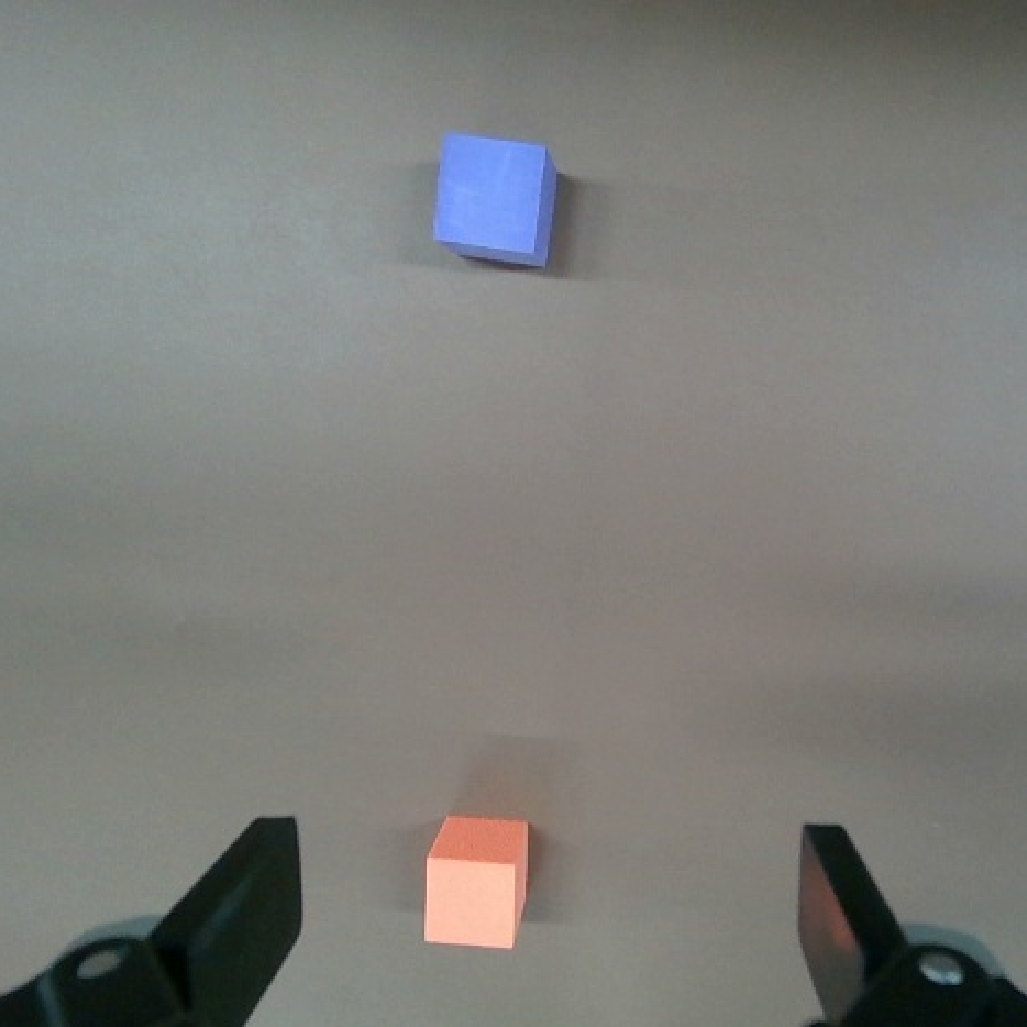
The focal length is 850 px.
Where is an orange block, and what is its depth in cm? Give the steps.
Position in the image: (480, 878)
Endpoints: (477, 816), (477, 946)
Span in pixels = 946 − 816 = 130 px
Real span ≈ 8.6 cm
Depth = focal length × real span ÷ span in pixels = 850 × 8.6 ÷ 130 = 56.2 cm
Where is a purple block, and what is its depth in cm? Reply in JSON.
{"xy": [493, 199], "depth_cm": 48.9}
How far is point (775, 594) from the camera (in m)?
0.586
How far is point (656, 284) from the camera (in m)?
0.552
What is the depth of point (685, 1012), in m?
0.647
